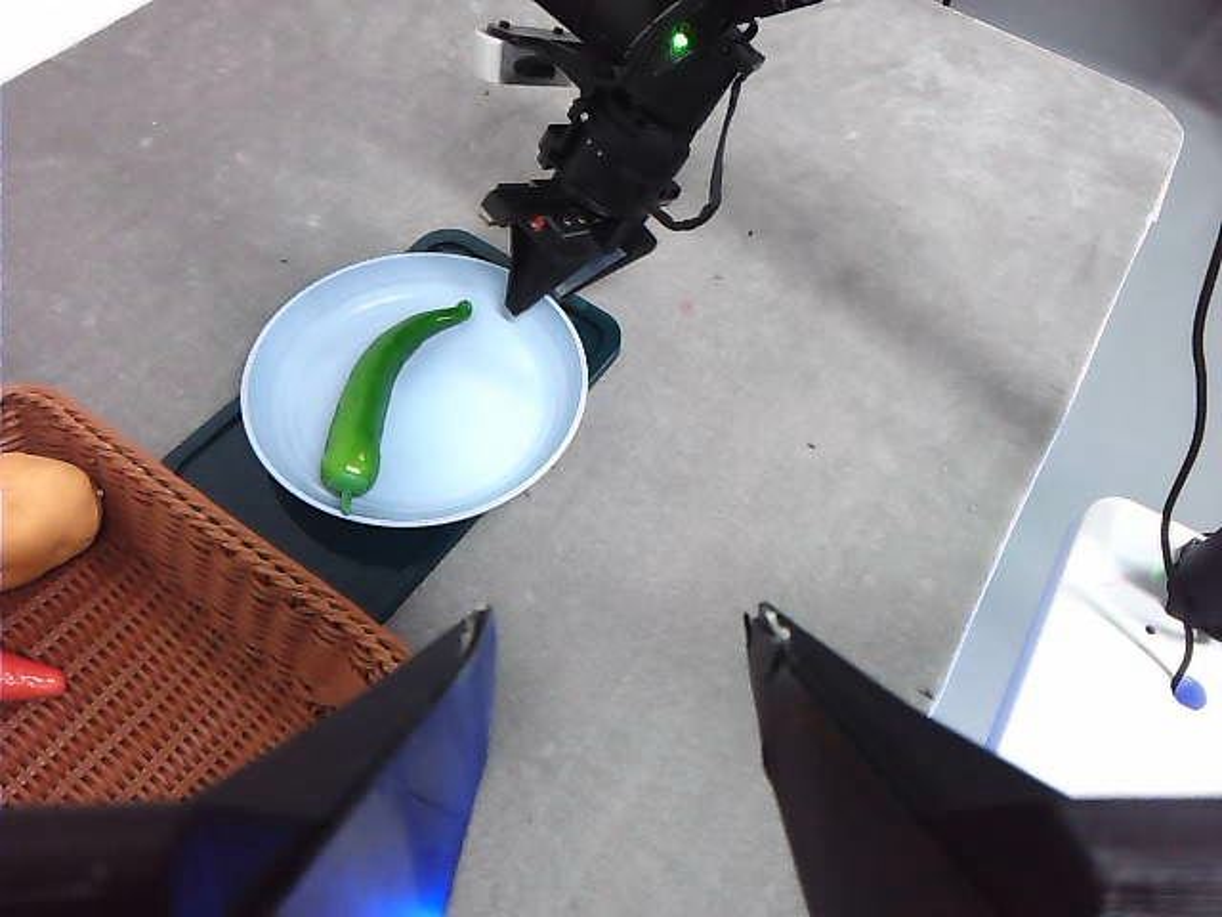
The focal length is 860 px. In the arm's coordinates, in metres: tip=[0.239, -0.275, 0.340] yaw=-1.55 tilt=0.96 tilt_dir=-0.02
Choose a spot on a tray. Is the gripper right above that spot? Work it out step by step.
Tray: at (354, 554)
Where the gripper would land: (590, 915)
Offset right in the image ≈ -0.134 m
Offset up in the image ≈ 0.175 m
Image right, in the arm's axes = (cos(yaw), sin(yaw)) = (cos(-1.55), sin(-1.55)) = (0.021, -1.000)
Image up, in the arm's axes = (-sin(yaw), cos(yaw)) = (1.000, 0.021)
Move = offset right × image right + offset up × image up = -0.134 × (0.021, -1.000) + 0.175 × (1.000, 0.021) = (0.172, 0.138) m
Target = tip + move = (0.239, -0.275) + (0.172, 0.138) = (0.411, -0.137) m
Length of the move = √(0.172² + 0.138²) = 0.221 m
Lined up (within 0.02 m)? 0.221 ≥ 0.02, so no
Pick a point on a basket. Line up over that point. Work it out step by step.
Basket: at (174, 652)
Where the gripper would land: (590, 915)
Offset right in the image ≈ -0.210 m
Offset up in the image ≈ 0.113 m
Image right, in the arm's axes = (cos(yaw), sin(yaw)) = (cos(-1.55), sin(-1.55)) = (0.021, -1.000)
Image up, in the arm's axes = (-sin(yaw), cos(yaw)) = (1.000, 0.021)
Move = offset right × image right + offset up × image up = -0.210 × (0.021, -1.000) + 0.113 × (1.000, 0.021) = (0.109, 0.212) m
Target = tip + move = (0.239, -0.275) + (0.109, 0.212) = (0.348, -0.063) m
Length of the move = √(0.109² + 0.212²) = 0.238 m
Lined up already (within 0.02 m)? 0.238 ≥ 0.02, so no
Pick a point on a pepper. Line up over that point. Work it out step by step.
Pepper: at (384, 392)
Where the gripper would land: (590, 915)
Offset right in the image ≈ -0.129 m
Offset up in the image ≈ 0.273 m
Image right, in the arm's axes = (cos(yaw), sin(yaw)) = (cos(-1.55), sin(-1.55)) = (0.021, -1.000)
Image up, in the arm's axes = (-sin(yaw), cos(yaw)) = (1.000, 0.021)
Move = offset right × image right + offset up × image up = -0.129 × (0.021, -1.000) + 0.273 × (1.000, 0.021) = (0.270, 0.135) m
Target = tip + move = (0.239, -0.275) + (0.270, 0.135) = (0.509, -0.140) m
Length of the move = √(0.270² + 0.135²) = 0.302 m
Lined up already (within 0.02 m)? 0.302 ≥ 0.02, so no
